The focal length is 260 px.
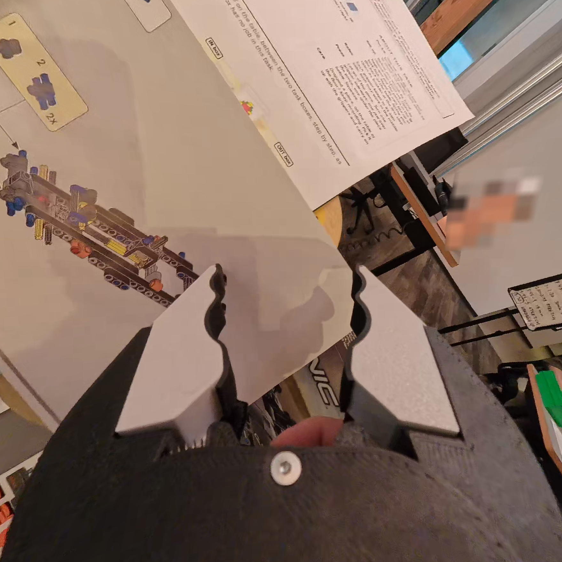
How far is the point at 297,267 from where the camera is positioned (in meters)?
0.155

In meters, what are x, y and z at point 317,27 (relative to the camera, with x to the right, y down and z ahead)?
(0.026, -0.174, 0.184)

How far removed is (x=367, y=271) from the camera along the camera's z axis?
0.396ft

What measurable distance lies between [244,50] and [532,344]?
21.585ft

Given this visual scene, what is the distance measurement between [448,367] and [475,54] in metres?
4.066

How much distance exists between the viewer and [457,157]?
3.350 meters

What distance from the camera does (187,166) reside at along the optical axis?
0.500 ft

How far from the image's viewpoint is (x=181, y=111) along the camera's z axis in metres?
0.152

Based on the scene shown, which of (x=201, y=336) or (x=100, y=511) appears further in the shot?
(x=201, y=336)

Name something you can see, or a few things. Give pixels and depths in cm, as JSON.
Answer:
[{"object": "handwritten whiteboard", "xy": [556, 299], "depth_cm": 114.8}]

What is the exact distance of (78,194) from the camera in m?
0.148

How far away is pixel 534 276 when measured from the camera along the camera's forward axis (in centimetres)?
332.2

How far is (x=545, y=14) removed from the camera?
7.468 feet

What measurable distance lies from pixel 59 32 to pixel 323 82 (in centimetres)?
15.0

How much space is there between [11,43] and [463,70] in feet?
13.112

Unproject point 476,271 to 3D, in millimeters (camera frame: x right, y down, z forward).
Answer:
(2881, -121, 3692)

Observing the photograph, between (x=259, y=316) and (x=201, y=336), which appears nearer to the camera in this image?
(x=201, y=336)

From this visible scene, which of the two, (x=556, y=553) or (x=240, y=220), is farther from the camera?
(x=240, y=220)
